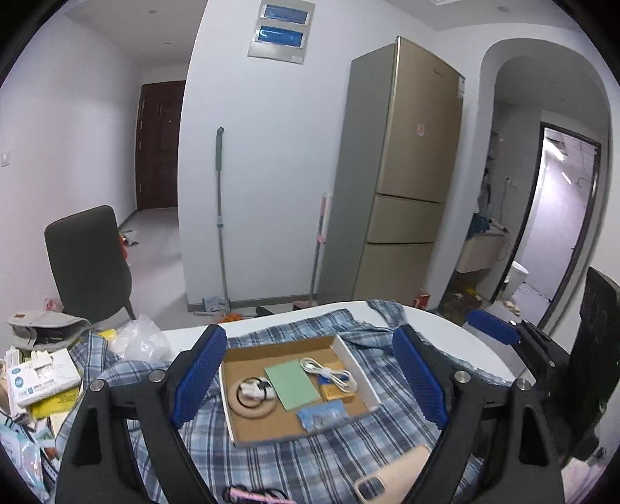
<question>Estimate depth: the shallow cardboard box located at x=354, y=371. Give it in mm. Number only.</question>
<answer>404</answer>
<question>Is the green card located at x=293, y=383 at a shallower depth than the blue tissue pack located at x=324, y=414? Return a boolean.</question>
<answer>False</answer>
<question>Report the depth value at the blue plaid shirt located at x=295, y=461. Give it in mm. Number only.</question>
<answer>257</answer>
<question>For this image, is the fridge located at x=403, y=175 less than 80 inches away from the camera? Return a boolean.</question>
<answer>True</answer>
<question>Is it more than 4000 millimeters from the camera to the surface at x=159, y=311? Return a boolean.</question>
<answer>False</answer>
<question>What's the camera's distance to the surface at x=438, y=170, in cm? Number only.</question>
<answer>107.0</answer>
